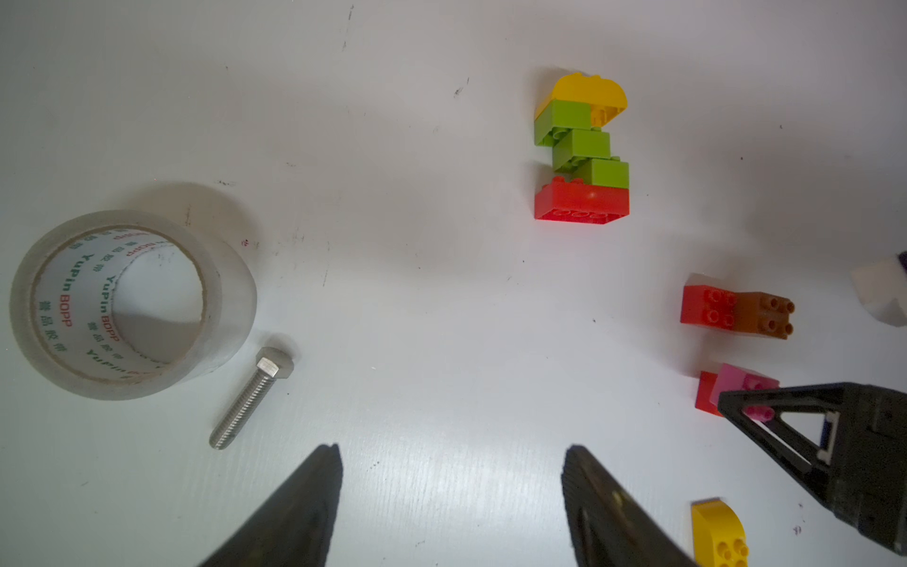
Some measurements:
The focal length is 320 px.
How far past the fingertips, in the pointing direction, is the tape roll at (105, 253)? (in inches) 4.4
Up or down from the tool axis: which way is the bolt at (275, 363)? down
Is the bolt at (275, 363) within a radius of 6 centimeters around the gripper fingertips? No
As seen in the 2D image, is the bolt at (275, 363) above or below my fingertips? Above
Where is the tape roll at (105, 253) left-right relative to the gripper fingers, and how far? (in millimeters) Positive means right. -205
